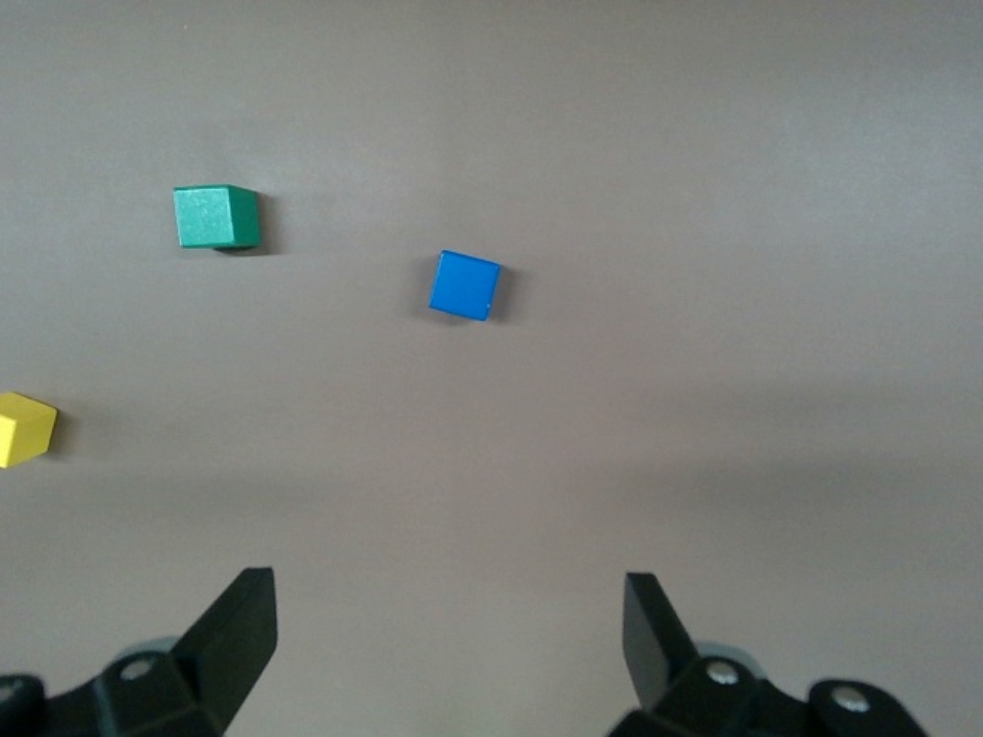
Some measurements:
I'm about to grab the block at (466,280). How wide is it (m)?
0.050

